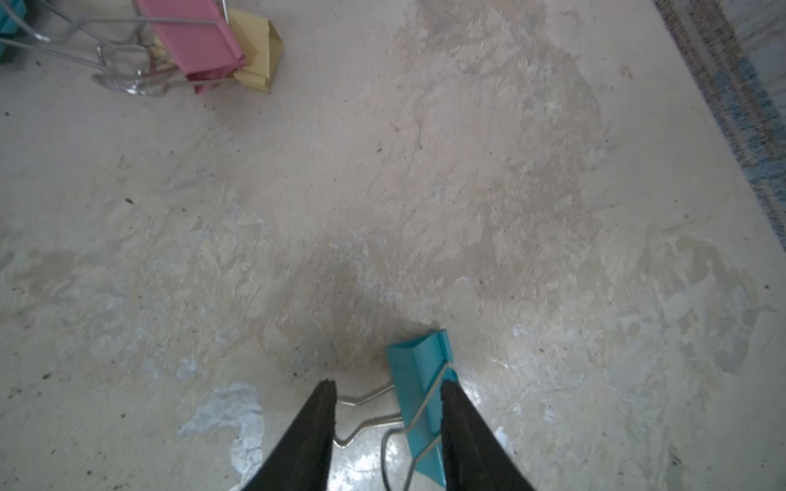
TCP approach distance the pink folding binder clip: 6.8 cm
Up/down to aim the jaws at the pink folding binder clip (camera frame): up
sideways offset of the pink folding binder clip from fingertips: left by 7.4 cm
